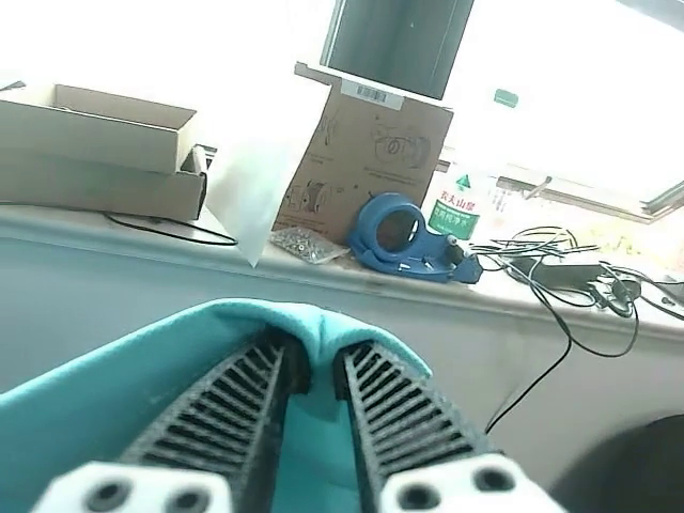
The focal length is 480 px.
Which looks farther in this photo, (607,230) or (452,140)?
(607,230)

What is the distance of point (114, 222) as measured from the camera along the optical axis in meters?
0.421

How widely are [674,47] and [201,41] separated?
71.9cm

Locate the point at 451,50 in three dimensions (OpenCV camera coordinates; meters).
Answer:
(0.134, -0.232, 0.568)

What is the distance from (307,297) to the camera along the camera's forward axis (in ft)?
1.537

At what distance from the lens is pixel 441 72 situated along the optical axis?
57.4cm

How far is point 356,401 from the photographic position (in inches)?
3.85

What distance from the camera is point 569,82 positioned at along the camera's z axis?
29.82 inches

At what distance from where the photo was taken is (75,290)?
421 mm

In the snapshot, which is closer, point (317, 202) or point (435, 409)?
point (435, 409)

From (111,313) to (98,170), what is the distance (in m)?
0.126

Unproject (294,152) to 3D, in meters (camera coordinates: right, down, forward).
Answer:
(-0.037, -0.085, 0.426)

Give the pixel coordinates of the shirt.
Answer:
(119, 395)

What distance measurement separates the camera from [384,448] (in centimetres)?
8.5

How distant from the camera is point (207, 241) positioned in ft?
1.422

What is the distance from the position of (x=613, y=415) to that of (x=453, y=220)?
0.346 m

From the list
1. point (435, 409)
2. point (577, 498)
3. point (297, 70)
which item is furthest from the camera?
point (577, 498)

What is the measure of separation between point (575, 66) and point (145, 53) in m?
0.620

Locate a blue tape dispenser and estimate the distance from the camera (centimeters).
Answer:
(402, 237), 52.6 centimeters
